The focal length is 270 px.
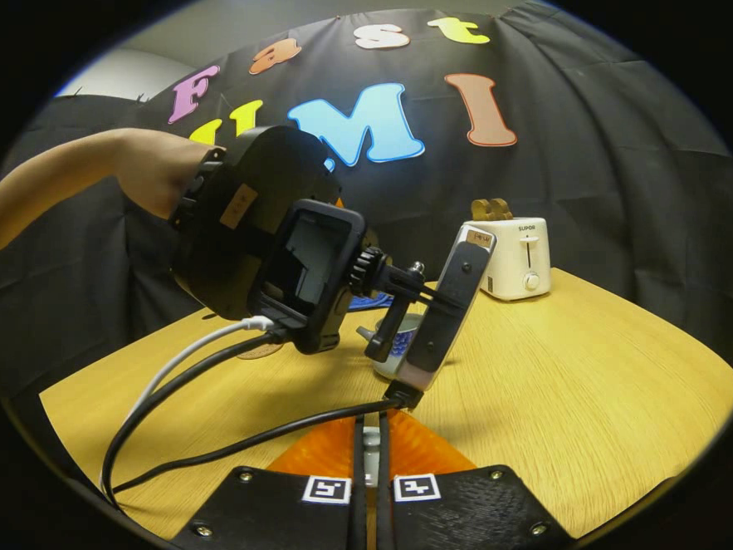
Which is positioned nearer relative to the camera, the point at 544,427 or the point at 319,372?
the point at 544,427

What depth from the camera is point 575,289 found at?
431 millimetres

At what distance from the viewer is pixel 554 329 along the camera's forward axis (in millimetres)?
303

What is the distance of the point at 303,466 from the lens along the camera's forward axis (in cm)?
7.3

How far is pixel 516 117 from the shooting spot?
22.05 inches

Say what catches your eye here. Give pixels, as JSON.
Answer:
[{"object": "teapot", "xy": [393, 351]}]

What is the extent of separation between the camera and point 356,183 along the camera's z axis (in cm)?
66.3

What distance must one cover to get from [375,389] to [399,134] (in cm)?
67.8

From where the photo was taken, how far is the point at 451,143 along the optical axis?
2.000 ft

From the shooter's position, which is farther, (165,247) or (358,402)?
(165,247)

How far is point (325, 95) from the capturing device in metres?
0.621

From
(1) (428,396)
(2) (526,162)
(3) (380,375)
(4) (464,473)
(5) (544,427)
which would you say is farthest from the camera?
(2) (526,162)

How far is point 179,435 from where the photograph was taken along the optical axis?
0.185 m

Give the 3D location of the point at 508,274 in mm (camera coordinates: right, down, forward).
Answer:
(257, -4, 434)

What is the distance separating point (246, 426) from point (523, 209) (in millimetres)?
785

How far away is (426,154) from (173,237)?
86.9 cm

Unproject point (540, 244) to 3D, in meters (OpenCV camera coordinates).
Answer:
(0.318, -0.068, 0.409)

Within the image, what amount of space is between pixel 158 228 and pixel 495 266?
41.57 inches
